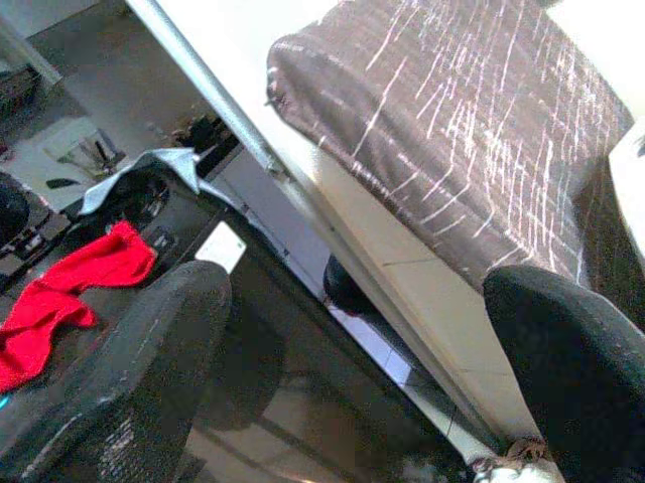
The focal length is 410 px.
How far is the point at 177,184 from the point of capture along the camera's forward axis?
0.48m

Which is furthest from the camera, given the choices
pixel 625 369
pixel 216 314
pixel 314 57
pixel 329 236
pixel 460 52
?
pixel 329 236

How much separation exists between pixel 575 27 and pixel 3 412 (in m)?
0.71

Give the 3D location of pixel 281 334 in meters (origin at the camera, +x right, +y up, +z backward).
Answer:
(-0.057, -0.119, -0.530)

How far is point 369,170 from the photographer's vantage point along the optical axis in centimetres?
29.4

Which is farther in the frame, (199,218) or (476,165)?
(199,218)

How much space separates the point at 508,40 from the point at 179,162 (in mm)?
388

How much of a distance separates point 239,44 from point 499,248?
0.35 meters

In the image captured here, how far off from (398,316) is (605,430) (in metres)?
0.61

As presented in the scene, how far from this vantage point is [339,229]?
561 mm

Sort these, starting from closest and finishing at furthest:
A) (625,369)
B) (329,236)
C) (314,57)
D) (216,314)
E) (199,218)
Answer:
(625,369)
(216,314)
(314,57)
(199,218)
(329,236)

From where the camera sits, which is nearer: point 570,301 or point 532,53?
point 570,301

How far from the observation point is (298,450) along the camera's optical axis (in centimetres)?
51.1

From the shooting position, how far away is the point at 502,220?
0.972 ft

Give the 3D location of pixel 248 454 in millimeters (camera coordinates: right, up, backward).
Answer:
(-87, -238, -459)

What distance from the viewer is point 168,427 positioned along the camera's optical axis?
0.07 meters

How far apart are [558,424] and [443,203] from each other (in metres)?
0.23

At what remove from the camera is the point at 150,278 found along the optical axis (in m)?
0.42

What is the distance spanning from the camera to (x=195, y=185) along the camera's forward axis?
486 millimetres

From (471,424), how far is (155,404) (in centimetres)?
93.3

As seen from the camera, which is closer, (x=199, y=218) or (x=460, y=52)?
(x=460, y=52)

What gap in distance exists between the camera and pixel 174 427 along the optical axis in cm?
7.2

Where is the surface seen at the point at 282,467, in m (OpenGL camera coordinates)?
(-0.052, -0.269, -0.488)
